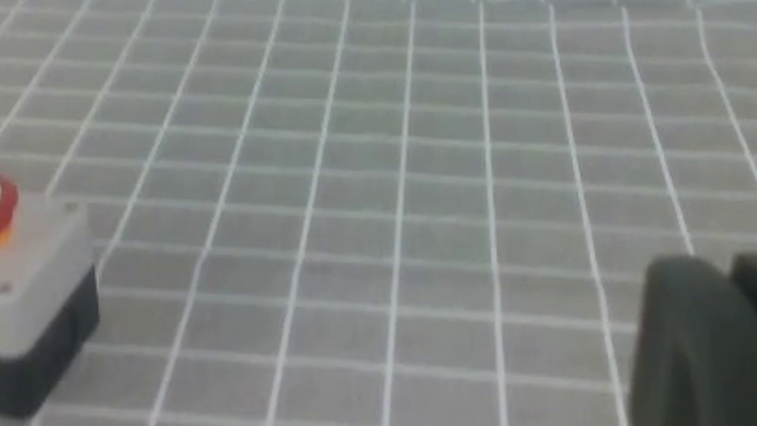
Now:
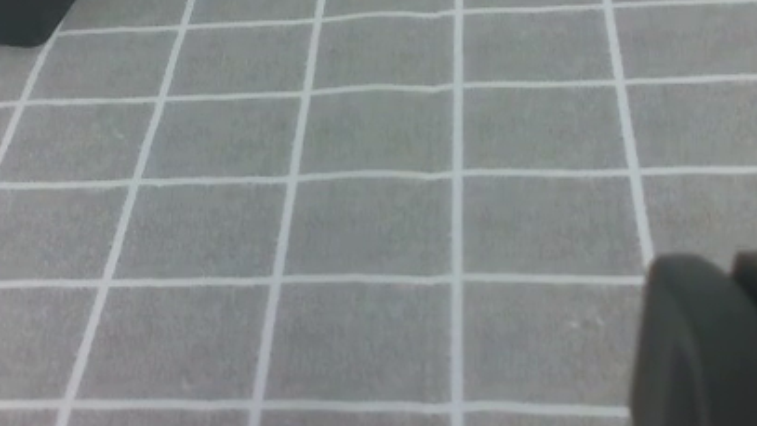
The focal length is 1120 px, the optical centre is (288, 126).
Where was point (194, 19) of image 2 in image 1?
[164, 408]
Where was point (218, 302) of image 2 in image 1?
out of view
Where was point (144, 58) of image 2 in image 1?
out of view
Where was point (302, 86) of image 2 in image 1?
out of view
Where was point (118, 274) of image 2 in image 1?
out of view
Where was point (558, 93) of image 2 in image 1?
out of view
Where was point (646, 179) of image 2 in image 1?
out of view
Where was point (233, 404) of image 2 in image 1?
out of view
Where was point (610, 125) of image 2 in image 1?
out of view
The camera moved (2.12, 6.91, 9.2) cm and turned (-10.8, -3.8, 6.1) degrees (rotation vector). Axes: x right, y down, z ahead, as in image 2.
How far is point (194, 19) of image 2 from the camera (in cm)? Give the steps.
Match in image 1: (164, 408)
Lens distortion: small
Corrected for the turn = (164, 408) rotated by (10.8, 3.8, -6.1) degrees = (260, 198)
Shift in y = 198 - 19 = 179 px
Pixels from centre = 198 - 126 = 72 px
Depth = (focal length × move down - pixels from centre × move ahead) / shift = (1120 × 6.91 - 72 × 9.2) / 179 = (7739.2 - 662.4) / 179 = 7076.8 / 179 = 39.5 cm
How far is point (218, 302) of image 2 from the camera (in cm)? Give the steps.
Match in image 1: out of view, so can't triangulate
Estimated depth ≈ 29.7 cm
